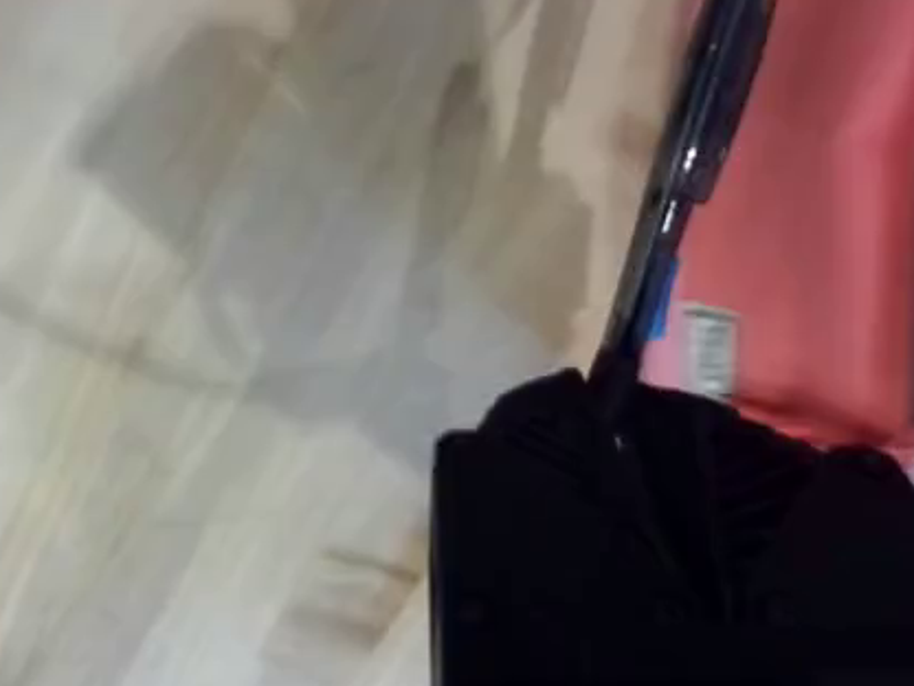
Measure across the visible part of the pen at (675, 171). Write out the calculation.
Physical span ≈ 1.5 cm
Endpoints: (653, 164), (716, 185)
Span in the image = sqrt((716 - 653)^2 + (185 - 164)^2) = 66 px
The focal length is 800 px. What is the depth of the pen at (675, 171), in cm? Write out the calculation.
Distance = focal length * physical span / span in the image = 800 * 1.5 / 66 = 18.2 cm
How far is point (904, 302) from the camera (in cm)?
22.4
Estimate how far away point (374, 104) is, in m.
0.263
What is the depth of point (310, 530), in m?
0.320
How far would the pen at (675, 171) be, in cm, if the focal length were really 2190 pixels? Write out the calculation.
Distance = focal length * physical span / span in the image = 2190 * 1.5 / 66 = 49.8 cm
